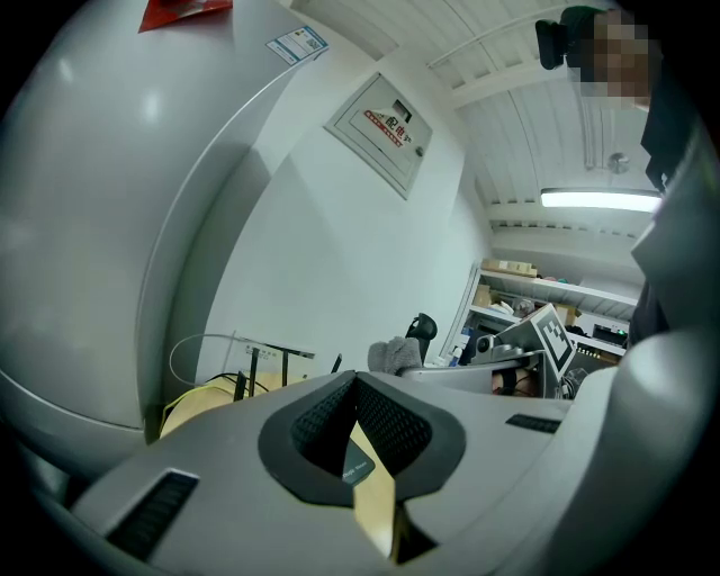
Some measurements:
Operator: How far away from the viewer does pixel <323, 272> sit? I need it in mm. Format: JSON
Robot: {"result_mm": 611}
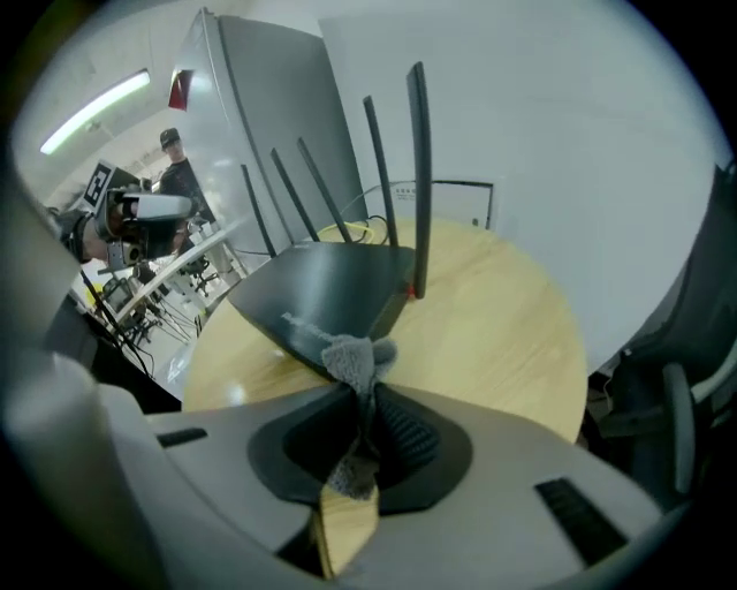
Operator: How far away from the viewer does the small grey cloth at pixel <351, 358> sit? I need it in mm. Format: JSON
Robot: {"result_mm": 101}
